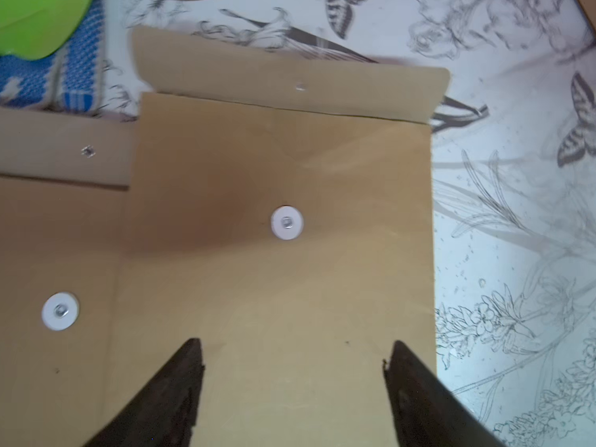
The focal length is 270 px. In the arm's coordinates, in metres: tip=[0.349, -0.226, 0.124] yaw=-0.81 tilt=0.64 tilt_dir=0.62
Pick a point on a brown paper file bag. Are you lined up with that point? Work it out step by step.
Brown paper file bag: at (297, 310)
Going straight down, the gripper lands at: (281, 299)
Gap right in the image ~ 0.012 m
Gap up in the image ~ -0.007 m
Image right, in the arm's axes = (cos(yaw), sin(yaw)) = (cos(-0.81), sin(-0.81)) = (0.689, -0.724)
Image up, in the arm's axes = (-sin(yaw), cos(yaw)) = (0.724, 0.689)
Move = gap right * image right + gap up * image up = 0.012 * (0.689, -0.724) + (-0.007) * (0.724, 0.689) = (0.003, -0.014) m
Target = tip + move = (0.349, -0.226) + (0.003, -0.014) = (0.352, -0.240) m
Distance to move = sqrt(0.003**2 + (-0.014)**2) = 0.014 m
Lined up (within 0.02 m)? 0.014 < 0.02, so yes
